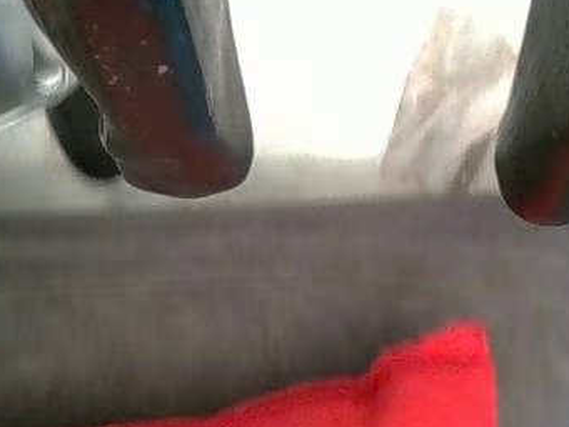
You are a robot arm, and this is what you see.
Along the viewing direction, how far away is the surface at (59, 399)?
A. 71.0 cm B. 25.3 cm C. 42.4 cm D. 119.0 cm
B
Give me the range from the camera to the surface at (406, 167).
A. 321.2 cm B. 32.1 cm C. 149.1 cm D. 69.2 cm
D
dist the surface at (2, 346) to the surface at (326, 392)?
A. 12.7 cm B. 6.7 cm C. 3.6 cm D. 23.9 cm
A
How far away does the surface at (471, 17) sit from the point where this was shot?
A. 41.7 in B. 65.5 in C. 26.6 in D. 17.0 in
C
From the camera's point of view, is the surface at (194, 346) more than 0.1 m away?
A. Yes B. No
A
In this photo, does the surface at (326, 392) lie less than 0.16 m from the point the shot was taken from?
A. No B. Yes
A
